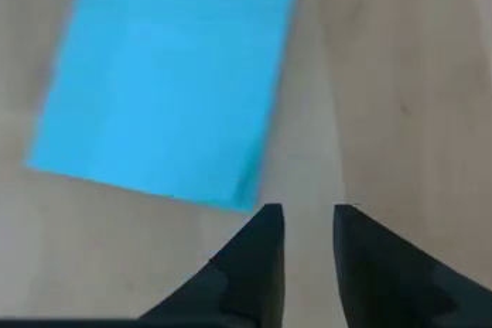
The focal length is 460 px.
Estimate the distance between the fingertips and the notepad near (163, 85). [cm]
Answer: 6.8 centimetres
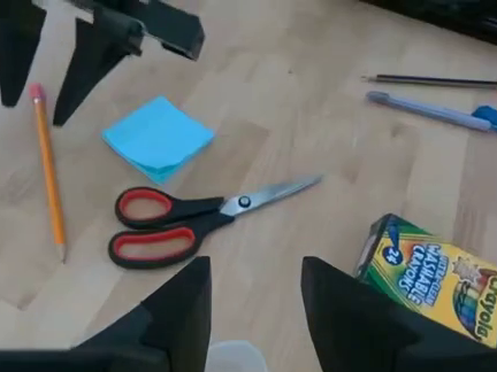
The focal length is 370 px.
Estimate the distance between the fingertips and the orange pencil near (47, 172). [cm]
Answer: 27.1 centimetres
